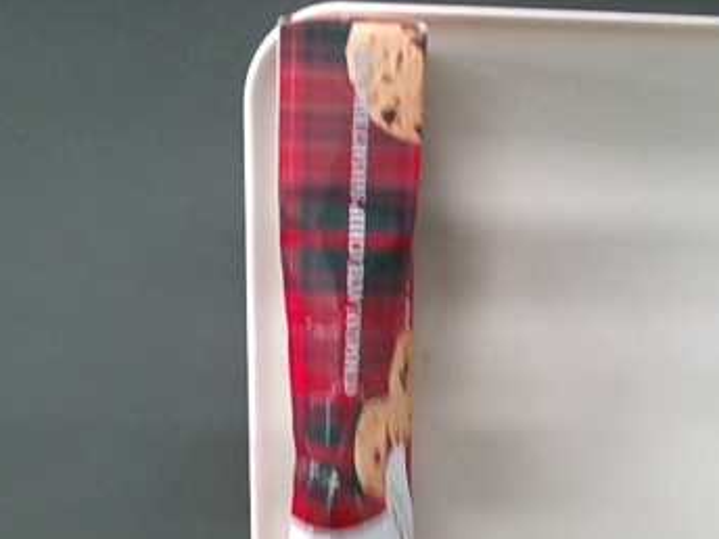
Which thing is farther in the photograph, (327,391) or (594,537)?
(594,537)

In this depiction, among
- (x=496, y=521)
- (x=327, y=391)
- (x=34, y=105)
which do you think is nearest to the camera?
(x=327, y=391)

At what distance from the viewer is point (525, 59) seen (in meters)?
0.309

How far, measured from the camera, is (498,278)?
319 mm

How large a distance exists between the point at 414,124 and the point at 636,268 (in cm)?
12.6

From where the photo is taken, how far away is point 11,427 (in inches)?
12.83

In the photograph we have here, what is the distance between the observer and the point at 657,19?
0.305 meters

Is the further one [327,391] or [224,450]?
[224,450]

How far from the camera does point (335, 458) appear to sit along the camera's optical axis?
246 millimetres

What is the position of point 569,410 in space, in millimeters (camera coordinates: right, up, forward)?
(86, -58, 326)

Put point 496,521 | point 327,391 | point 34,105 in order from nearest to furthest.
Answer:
point 327,391, point 34,105, point 496,521

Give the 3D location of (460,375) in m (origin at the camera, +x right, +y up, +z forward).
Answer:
(0.041, -0.043, 0.324)

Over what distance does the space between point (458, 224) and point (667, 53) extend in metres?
0.101

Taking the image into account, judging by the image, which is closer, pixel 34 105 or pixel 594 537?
pixel 34 105

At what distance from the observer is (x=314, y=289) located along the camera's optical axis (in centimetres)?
24.4

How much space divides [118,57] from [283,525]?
7.59 inches

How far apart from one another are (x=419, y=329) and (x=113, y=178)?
131mm

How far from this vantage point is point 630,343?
32.3cm

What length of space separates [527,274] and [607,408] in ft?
0.215

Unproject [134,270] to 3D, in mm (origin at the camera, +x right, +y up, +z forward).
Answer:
(-87, -1, 319)

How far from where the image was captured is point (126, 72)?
1.018 ft

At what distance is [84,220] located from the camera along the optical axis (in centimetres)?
31.6

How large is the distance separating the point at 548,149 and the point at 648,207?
0.046 meters
